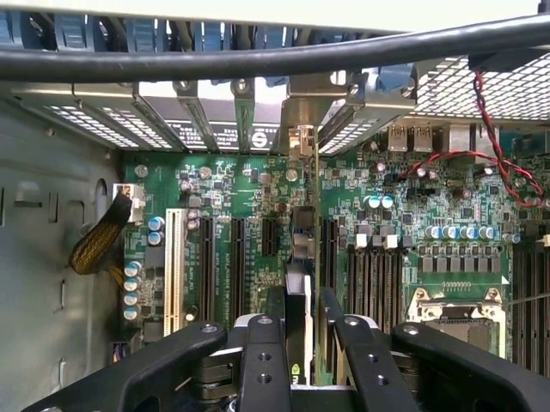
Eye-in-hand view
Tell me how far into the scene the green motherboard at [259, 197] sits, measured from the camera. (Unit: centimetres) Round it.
23 centimetres
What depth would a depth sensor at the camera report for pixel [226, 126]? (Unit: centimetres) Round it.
17 centimetres
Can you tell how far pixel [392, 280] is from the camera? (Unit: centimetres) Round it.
23 centimetres
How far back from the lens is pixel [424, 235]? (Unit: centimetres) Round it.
24 centimetres
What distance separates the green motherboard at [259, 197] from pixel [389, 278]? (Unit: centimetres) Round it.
11 centimetres
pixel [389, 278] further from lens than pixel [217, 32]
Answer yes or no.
yes
